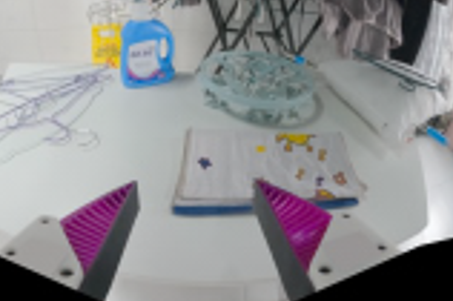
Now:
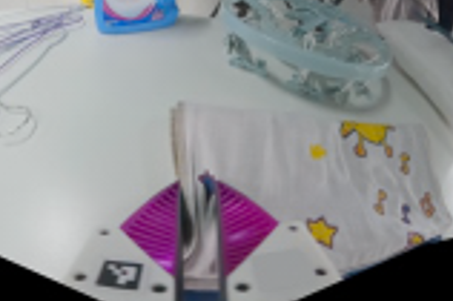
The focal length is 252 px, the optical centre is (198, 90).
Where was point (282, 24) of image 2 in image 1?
[241, 76]
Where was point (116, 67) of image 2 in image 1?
[139, 109]
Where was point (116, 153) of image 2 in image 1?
[146, 151]
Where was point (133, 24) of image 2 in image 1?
[146, 81]
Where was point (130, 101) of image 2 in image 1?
[150, 128]
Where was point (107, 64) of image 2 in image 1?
[134, 107]
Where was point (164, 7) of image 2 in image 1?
[165, 69]
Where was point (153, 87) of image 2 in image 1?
[162, 120]
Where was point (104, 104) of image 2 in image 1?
[137, 129]
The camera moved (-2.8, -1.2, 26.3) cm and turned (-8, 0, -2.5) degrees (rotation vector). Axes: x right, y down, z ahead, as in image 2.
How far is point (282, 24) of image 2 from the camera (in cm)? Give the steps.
Same point in image 1: (241, 76)
Lens distortion: too large to triangulate
Depth ≈ 43.3 cm
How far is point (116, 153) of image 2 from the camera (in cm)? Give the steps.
Same point in image 1: (146, 151)
Lens distortion: too large to triangulate
Depth ≈ 22.6 cm
